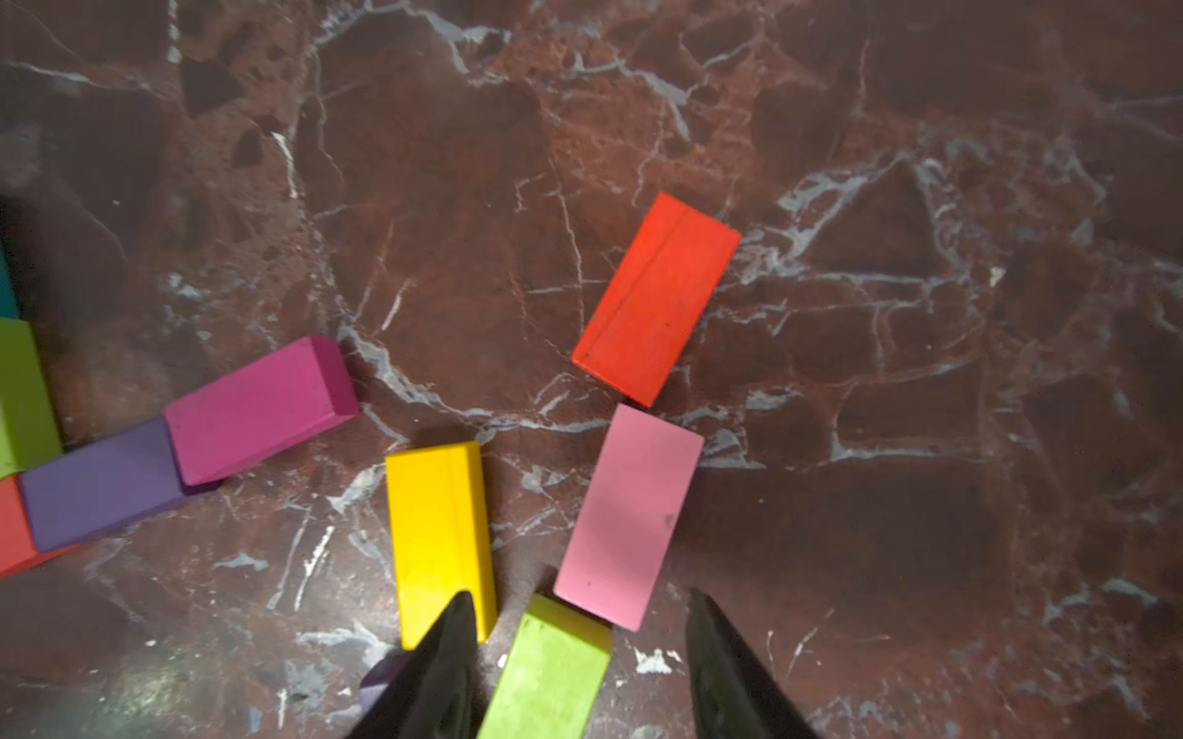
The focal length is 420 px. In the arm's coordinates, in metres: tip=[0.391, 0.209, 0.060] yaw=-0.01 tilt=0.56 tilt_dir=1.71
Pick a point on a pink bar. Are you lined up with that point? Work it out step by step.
Pink bar: at (631, 511)
Where the gripper would land: (590, 555)
Gap right in the picture ≈ 0.012 m
Gap up in the picture ≈ 0.013 m
Picture right, in the arm's axes = (cos(yaw), sin(yaw)) = (cos(-0.01), sin(-0.01)) = (1.000, -0.010)
Picture up, in the arm's axes = (-sin(yaw), cos(yaw)) = (0.010, 1.000)
Move = gap right · picture right + gap up · picture up = 0.012 · (1.000, -0.010) + 0.013 · (0.010, 1.000) = (0.012, 0.013) m
New position = tip + move = (0.391, 0.209) + (0.012, 0.013) = (0.403, 0.222) m
Length of the move = √(0.012² + 0.013²) = 0.018 m
Lined up (within 0.02 m)? 0.018 < 0.02, so yes
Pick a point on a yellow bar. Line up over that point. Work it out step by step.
Yellow bar: at (441, 537)
Where the gripper would land: (590, 555)
Gap right in the picture ≈ -0.049 m
Gap up in the picture ≈ 0.004 m
Picture right, in the arm's axes = (cos(yaw), sin(yaw)) = (cos(-0.01), sin(-0.01)) = (1.000, -0.010)
Picture up, in the arm's axes = (-sin(yaw), cos(yaw)) = (0.010, 1.000)
Move = gap right · picture right + gap up · picture up = -0.049 · (1.000, -0.010) + 0.004 · (0.010, 1.000) = (-0.049, 0.004) m
New position = tip + move = (0.391, 0.209) + (-0.049, 0.004) = (0.342, 0.213) m
Length of the move = √((-0.049)² + 0.004²) = 0.049 m
Lined up before the move (within 0.02 m)? 0.049 ≥ 0.02, so no
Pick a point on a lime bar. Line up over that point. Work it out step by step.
Lime bar: at (550, 666)
Where the gripper would land: (590, 555)
Gap right in the picture ≈ -0.013 m
Gap up in the picture ≈ -0.032 m
Picture right, in the arm's axes = (cos(yaw), sin(yaw)) = (cos(-0.01), sin(-0.01)) = (1.000, -0.010)
Picture up, in the arm's axes = (-sin(yaw), cos(yaw)) = (0.010, 1.000)
Move = gap right · picture right + gap up · picture up = -0.013 · (1.000, -0.010) + (-0.032) · (0.010, 1.000) = (-0.013, -0.032) m
New position = tip + move = (0.391, 0.209) + (-0.013, -0.032) = (0.378, 0.177) m
Length of the move = √((-0.013)² + (-0.032)²) = 0.035 m
Lined up before the move (within 0.02 m)? 0.035 ≥ 0.02, so no
